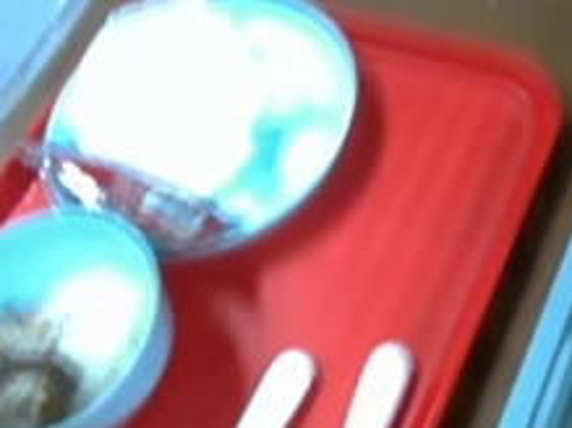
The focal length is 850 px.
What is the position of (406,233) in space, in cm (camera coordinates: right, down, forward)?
(6.4, 1.0, 44.0)

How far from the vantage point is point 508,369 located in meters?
0.390

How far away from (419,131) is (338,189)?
0.056m

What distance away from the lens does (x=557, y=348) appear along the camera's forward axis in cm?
28.9

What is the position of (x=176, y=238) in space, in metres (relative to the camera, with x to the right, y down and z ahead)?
(-0.054, 0.012, 0.452)

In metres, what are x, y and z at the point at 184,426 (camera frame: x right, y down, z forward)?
(-0.046, 0.102, 0.423)

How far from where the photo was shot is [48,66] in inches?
22.82

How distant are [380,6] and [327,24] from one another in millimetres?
48

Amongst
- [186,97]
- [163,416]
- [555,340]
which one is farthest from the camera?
[186,97]

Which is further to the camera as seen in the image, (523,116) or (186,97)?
(186,97)

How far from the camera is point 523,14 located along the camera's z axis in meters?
0.494

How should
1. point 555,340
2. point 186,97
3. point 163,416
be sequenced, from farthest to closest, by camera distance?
point 186,97 → point 163,416 → point 555,340

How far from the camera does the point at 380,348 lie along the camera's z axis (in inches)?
15.92

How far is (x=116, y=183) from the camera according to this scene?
1.532 feet

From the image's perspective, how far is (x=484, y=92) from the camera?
47.1 centimetres

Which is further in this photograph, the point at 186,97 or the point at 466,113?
the point at 186,97

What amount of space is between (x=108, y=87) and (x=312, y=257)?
0.597ft

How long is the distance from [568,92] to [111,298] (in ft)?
0.882

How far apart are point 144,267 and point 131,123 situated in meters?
0.125

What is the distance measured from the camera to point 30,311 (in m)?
0.461

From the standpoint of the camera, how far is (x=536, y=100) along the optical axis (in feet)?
1.477

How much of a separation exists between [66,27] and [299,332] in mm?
287
